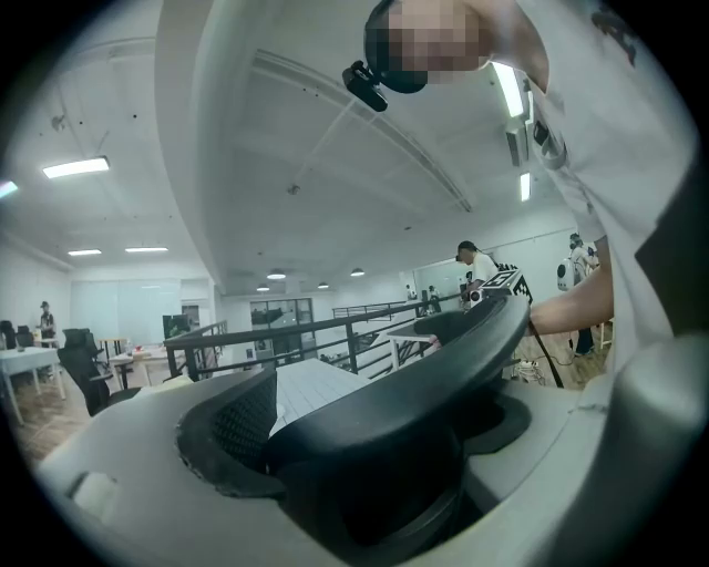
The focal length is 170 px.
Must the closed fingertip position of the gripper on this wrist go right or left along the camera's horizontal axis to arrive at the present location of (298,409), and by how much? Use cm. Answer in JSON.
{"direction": "left", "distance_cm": 24.3}

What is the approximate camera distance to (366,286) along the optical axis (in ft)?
19.712

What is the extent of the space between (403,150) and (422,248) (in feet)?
11.576

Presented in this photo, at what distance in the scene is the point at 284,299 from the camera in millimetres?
5598

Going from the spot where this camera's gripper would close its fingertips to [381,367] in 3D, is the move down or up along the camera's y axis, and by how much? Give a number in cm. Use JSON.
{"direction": "down", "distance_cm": 100.6}

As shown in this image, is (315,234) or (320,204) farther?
(315,234)

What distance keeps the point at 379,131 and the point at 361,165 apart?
83.5 cm

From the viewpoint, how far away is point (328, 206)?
3.647 metres

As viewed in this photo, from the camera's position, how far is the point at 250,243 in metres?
4.361

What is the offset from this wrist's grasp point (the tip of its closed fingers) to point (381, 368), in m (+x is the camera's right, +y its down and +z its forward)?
(0.287, 1.018, 1.892)

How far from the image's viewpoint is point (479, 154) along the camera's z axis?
214.0cm

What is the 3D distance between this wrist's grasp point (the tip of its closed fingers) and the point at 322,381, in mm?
871

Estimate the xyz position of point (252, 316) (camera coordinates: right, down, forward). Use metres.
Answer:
(-3.793, 1.122, 5.323)

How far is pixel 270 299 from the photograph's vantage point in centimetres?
548.8

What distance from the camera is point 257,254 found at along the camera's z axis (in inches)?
199.57

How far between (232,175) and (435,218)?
5314mm

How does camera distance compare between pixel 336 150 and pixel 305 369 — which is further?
pixel 336 150

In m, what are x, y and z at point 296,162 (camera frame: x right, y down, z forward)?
(-0.997, -1.971, 2.239)

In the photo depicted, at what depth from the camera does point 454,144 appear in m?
2.004

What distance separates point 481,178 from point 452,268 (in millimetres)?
2950

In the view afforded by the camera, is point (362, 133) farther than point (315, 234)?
No

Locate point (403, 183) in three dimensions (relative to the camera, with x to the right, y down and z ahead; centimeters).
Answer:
(93.6, -210.7, 309.1)

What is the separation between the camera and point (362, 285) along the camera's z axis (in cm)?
604.8

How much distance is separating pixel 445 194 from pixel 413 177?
116.0 cm

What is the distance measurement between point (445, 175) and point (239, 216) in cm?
450.4

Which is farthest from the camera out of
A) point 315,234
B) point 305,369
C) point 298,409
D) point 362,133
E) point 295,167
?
point 315,234

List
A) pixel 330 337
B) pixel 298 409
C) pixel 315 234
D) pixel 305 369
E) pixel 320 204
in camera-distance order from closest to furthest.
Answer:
pixel 298 409, pixel 305 369, pixel 320 204, pixel 315 234, pixel 330 337
